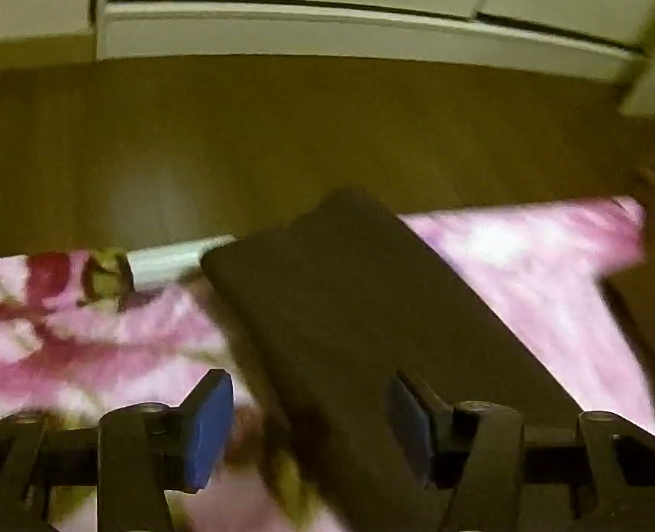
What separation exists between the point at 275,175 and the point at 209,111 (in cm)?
19.6

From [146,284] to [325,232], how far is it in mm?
89

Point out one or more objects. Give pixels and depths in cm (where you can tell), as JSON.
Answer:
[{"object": "blanket", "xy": [1, 350], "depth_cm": 18.8}, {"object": "dark sleeve", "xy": [366, 327]}]

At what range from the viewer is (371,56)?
4.217 ft

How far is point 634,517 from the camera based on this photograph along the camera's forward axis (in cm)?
6.0

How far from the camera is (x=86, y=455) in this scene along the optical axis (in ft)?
0.271

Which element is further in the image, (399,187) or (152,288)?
(399,187)

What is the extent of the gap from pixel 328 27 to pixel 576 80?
860 millimetres

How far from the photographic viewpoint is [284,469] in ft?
0.665

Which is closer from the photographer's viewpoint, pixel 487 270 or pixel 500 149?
pixel 487 270

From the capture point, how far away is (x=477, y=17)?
1.287m

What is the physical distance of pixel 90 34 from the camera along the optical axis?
3.329 ft

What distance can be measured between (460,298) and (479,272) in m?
0.030

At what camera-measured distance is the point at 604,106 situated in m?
1.547

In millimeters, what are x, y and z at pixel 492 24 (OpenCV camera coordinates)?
(422, -600, 1304)

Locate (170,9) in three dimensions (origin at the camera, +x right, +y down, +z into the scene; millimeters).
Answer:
(-304, -501, 1009)

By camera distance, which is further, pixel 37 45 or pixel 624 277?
pixel 37 45

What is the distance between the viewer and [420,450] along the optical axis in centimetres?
10.4
